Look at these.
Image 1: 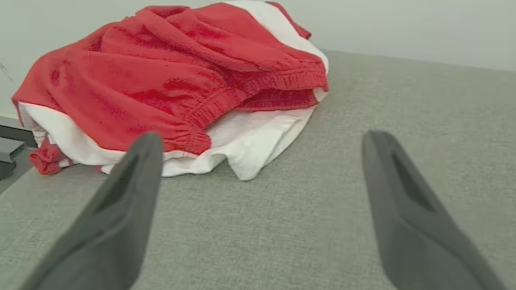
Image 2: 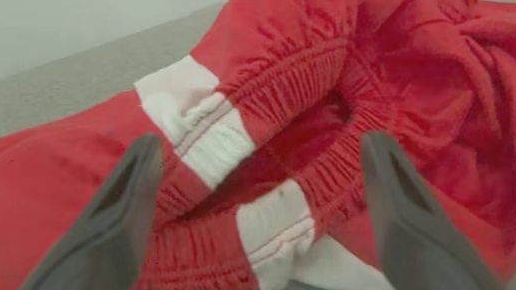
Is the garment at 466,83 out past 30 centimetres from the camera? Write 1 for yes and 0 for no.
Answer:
0
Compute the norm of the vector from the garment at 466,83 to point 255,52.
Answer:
8.9 centimetres.
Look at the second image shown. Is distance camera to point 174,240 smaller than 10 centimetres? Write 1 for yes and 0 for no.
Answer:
0
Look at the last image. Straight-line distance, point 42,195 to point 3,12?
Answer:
37.7 centimetres.
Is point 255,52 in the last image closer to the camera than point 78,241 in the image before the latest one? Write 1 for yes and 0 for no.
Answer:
0
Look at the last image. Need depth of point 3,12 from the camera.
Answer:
45.4 centimetres.
